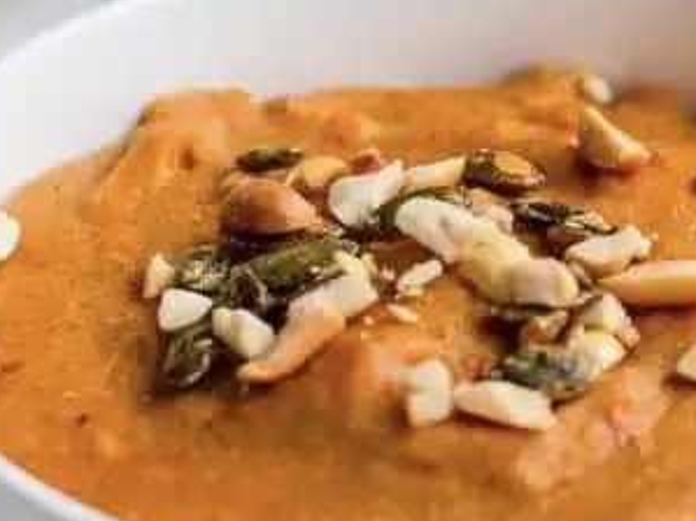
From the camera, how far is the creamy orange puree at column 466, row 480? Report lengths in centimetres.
42.2 cm
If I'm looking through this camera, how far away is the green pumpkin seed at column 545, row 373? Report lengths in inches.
17.0 in
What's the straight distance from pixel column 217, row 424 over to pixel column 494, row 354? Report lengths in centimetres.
3.2 cm
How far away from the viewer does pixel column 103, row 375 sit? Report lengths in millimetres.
444 mm
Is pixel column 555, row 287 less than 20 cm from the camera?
nope
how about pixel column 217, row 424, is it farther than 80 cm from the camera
nope
